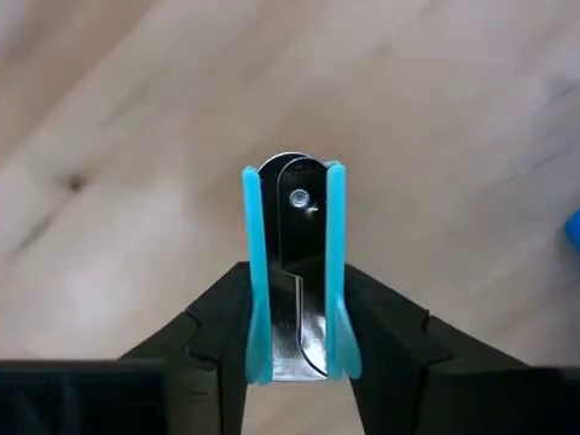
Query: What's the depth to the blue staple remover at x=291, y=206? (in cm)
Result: 9 cm.
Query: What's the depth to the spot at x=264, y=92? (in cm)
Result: 11 cm.
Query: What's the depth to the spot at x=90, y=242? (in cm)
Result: 12 cm.
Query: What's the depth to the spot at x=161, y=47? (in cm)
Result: 10 cm.
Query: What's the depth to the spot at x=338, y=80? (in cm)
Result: 11 cm.
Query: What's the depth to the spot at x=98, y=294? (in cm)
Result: 13 cm.
